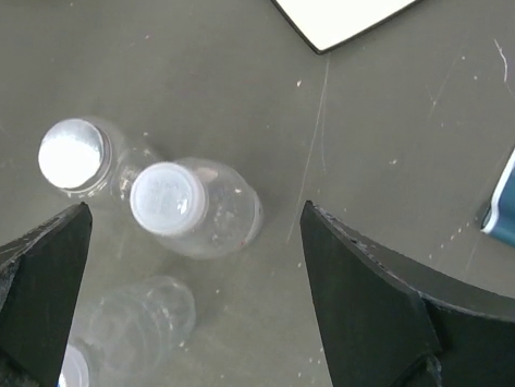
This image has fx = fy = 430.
With a barrier placed midway between the slim bottle at <89, 159> and the white cap at <169, 195>, which side of it in the image, right or left, would the arm reach to grab the white cap at <169, 195>? right
Turn the picture upside down. Is the slim bottle at <89, 159> now to the left or right of the white cap at <169, 195>? right
Using a camera frame where z increases straight out from the lens, is the z value of the slim bottle at <89, 159> larger than that of the white cap at <169, 195>? yes
